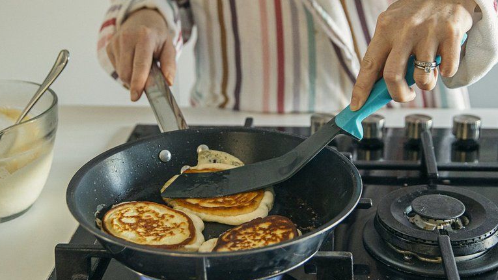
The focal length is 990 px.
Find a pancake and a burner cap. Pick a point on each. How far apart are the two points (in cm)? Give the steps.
Pancake: at (224, 204), depth ~ 94.3 cm
Burner cap: at (432, 219), depth ~ 90.4 cm
Difference in the image plane ~ 19.0 cm
Depth difference = 94.3 - 90.4 = 3.9 cm
Total distance = sqrt(difference in the image plane**2 + depth difference**2) = sqrt(19.0**2 + 3.9**2) = 19.4 cm
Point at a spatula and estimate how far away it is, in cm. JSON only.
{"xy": [286, 160], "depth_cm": 94.6}
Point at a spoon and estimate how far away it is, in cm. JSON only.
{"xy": [28, 107], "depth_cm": 102.0}
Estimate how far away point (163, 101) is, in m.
1.041
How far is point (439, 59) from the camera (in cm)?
92.2
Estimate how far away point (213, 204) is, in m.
0.943
